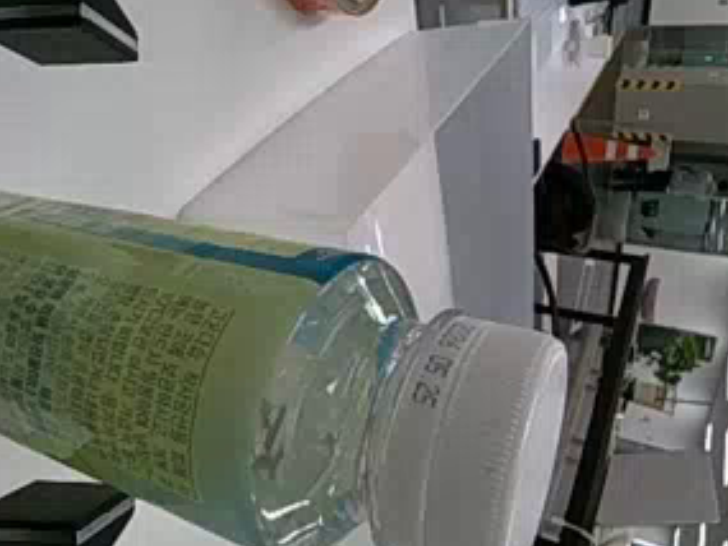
Operator: need distance point (220, 521) to the bottle at (121, 353)
Robot: 31 mm
Operator: need distance point (581, 534) to point (553, 80)
Robot: 1009 mm
Operator: need distance point (169, 350) to point (407, 315)
Robot: 41 mm
Operator: need distance point (343, 190) to point (478, 468)
Robot: 156 mm
